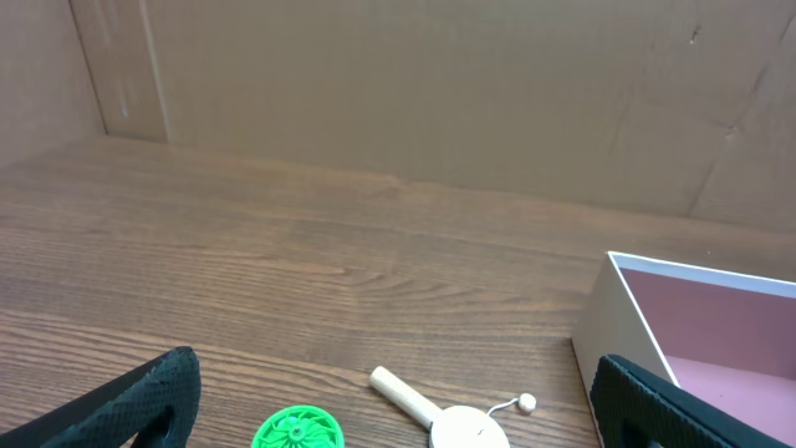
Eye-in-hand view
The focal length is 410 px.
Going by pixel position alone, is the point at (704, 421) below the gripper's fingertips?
yes

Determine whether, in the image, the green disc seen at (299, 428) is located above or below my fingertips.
below

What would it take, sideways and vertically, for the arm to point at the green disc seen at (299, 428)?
5.7 centimetres left, 13.4 centimetres down

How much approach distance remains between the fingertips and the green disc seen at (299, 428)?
about 8.5 centimetres

